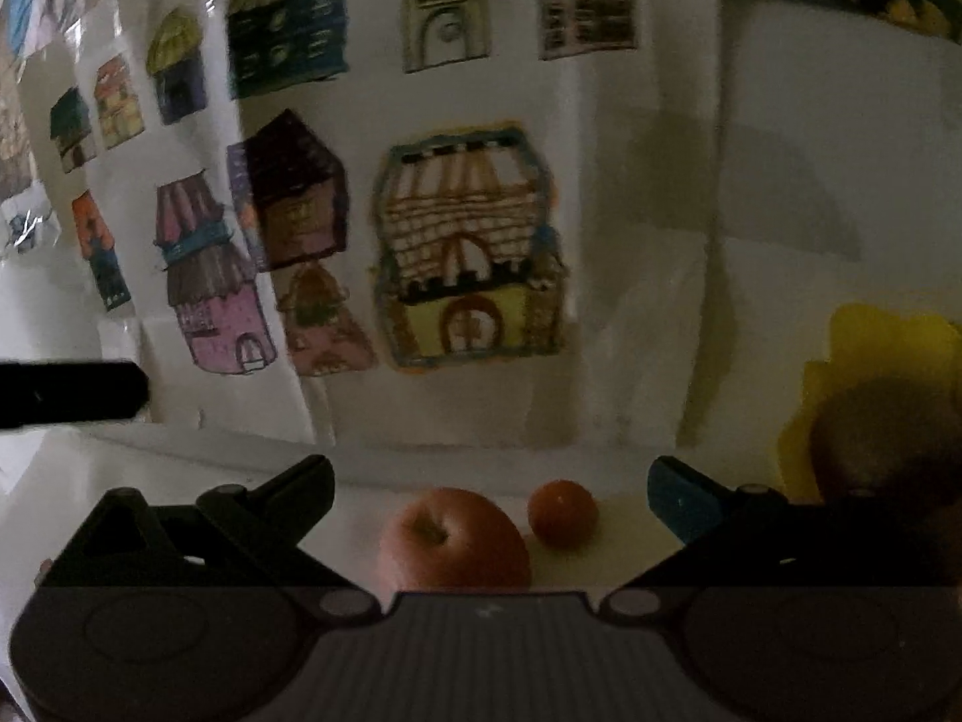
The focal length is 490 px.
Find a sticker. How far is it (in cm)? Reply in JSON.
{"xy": [469, 283], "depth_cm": 20.1}
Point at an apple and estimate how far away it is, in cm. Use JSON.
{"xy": [451, 541], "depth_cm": 17.6}
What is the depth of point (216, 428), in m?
0.270
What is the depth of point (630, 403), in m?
0.223
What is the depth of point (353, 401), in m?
0.239
